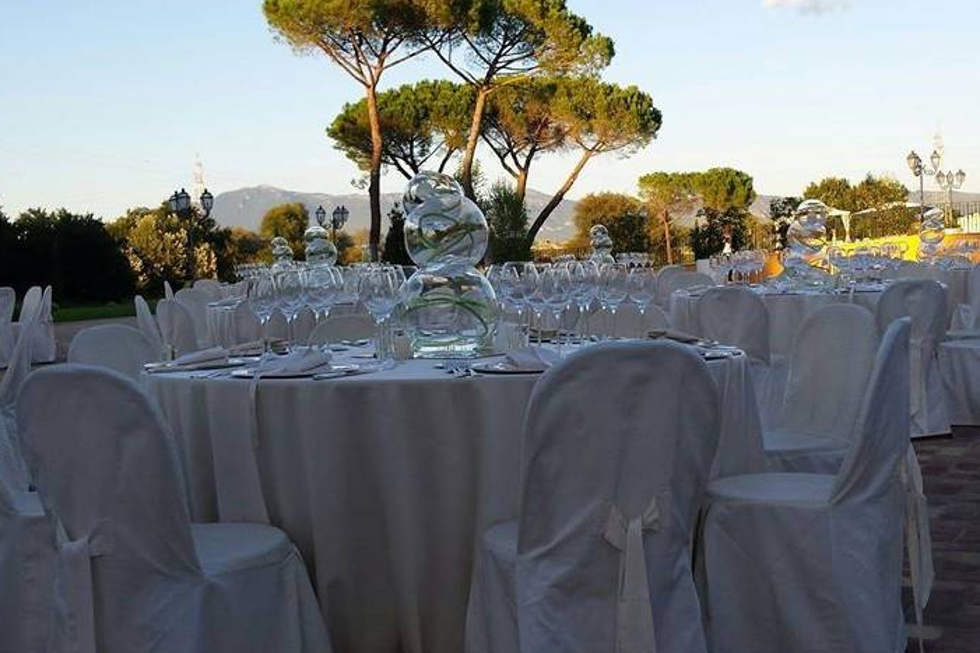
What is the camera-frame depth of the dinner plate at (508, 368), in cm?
243.4
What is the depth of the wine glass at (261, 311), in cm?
309.0
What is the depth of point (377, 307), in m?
3.066
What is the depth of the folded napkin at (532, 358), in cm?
250.8
